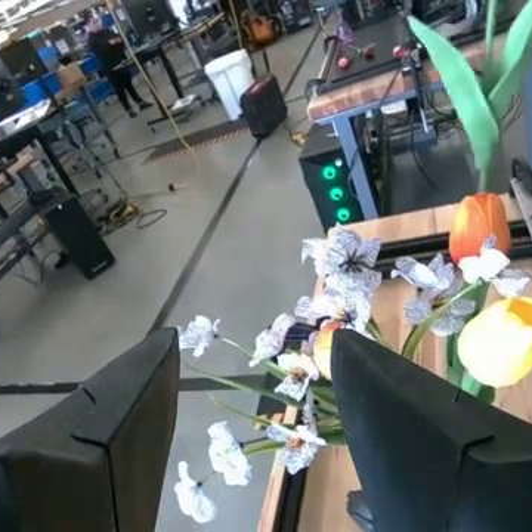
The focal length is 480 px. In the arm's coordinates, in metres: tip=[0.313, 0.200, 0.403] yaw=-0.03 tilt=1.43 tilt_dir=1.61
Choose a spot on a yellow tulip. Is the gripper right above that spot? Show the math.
Yellow tulip: pixel (504, 337)
Where the gripper would land: below the image
Error right in the image: about 0.081 m
Error up in the image: about 0.089 m
Image right, in the arm's axes = (cos(yaw), sin(yaw)) = (cos(-0.03), sin(-0.03)) = (1.000, -0.030)
Image up, in the arm's axes = (-sin(yaw), cos(yaw)) = (0.030, 1.000)
Move = error right * image right + error up * image up = 0.081 * (1.000, -0.030) + 0.089 * (0.030, 1.000) = (0.084, 0.087) m
New position = tip + move = (0.313, 0.200) + (0.084, 0.087) = (0.397, 0.287) m
Length of the move = sqrt(0.084^2 + 0.087^2) = 0.121 m
Lined up (within 0.02 m)? 0.121 >= 0.02, so no
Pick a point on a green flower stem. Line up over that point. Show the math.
Green flower stem: pixel (423, 327)
Where the gripper would land: below the image
Error right in the image: about 0.056 m
Error up in the image: about 0.133 m
Image right, in the arm's axes = (cos(yaw), sin(yaw)) = (cos(-0.03), sin(-0.03)) = (1.000, -0.030)
Image up, in the arm's axes = (-sin(yaw), cos(yaw)) = (0.030, 1.000)
Move = error right * image right + error up * image up = 0.056 * (1.000, -0.030) + 0.133 * (0.030, 1.000) = (0.060, 0.131) m
New position = tip + move = (0.313, 0.200) + (0.060, 0.131) = (0.373, 0.331) m
Length of the move = sqrt(0.060^2 + 0.131^2) = 0.144 m
Lined up before moving (within 0.02 m)? 0.144 >= 0.02, so no
